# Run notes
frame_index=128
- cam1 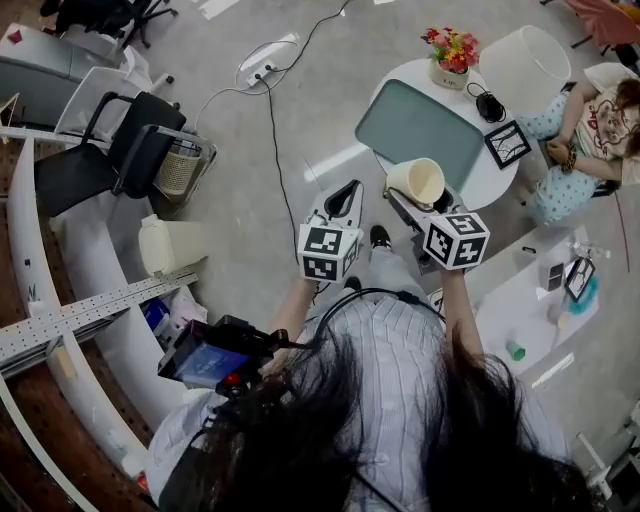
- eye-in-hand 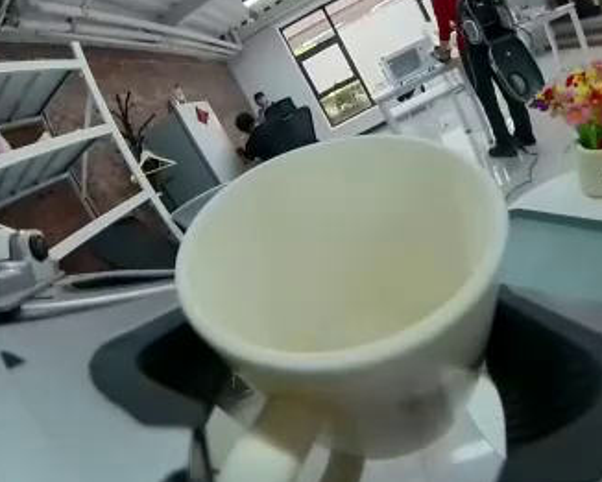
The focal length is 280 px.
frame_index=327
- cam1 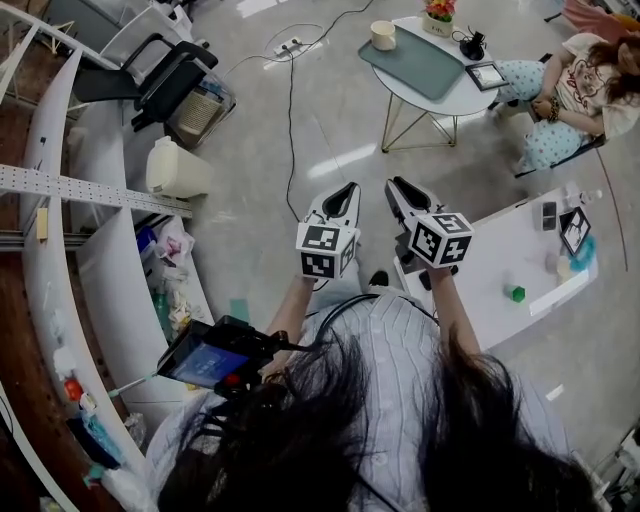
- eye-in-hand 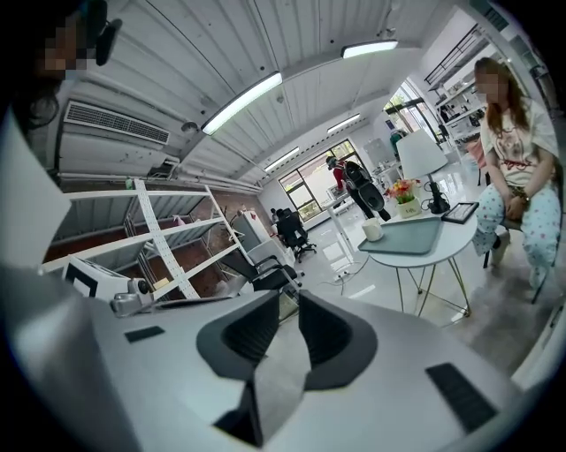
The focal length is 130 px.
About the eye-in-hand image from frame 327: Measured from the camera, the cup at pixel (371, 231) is 0.56 metres away.
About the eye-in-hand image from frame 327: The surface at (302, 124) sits 3.02 metres from the camera.
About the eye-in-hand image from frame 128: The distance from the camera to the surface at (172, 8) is 2.49 metres.
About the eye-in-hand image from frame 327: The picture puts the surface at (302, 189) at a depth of 4.96 metres.
